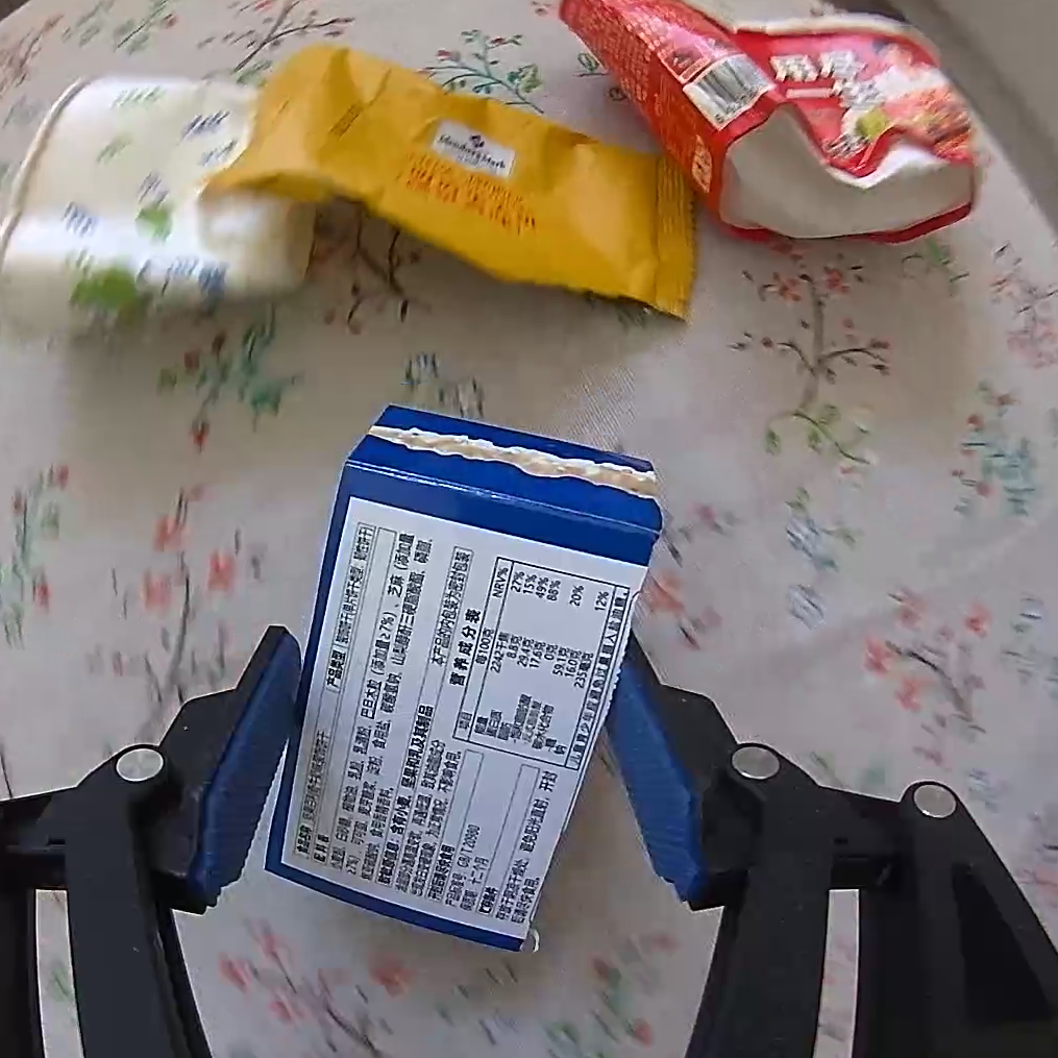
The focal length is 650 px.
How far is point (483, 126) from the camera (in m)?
0.167
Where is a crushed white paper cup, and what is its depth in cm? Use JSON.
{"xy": [129, 229], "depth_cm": 14.4}
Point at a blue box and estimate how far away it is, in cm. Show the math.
Location: (505, 521)
Edge pixels: (310, 636), (609, 714)
Apparent size = √((609 − 310)² + (714 − 636)²) = 309 px
True size ≈ 5.1 cm
Depth = focal length × true size ÷ apparent size = 650 × 5.1 ÷ 309 = 10.7 cm
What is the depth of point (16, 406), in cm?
17.2
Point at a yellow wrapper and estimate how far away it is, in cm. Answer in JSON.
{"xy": [484, 198], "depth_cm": 15.7}
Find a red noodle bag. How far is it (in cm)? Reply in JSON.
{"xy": [786, 115], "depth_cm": 12.3}
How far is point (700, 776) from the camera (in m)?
0.073
